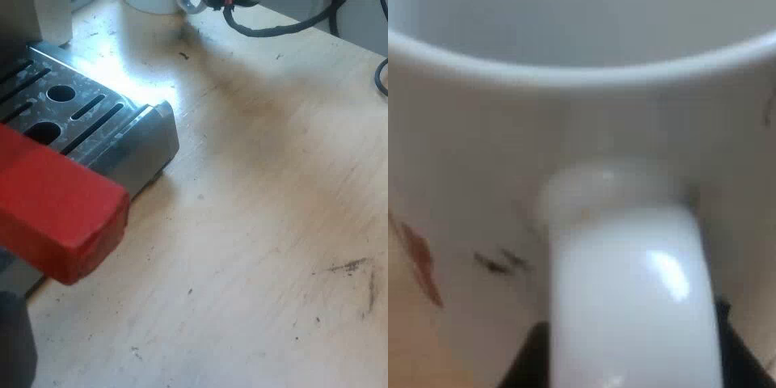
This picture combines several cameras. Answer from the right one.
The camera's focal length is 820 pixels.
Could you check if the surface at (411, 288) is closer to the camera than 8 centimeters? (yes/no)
No.

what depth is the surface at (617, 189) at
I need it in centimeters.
9.2

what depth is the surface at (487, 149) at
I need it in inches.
3.6

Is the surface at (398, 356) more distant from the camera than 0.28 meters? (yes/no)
No.

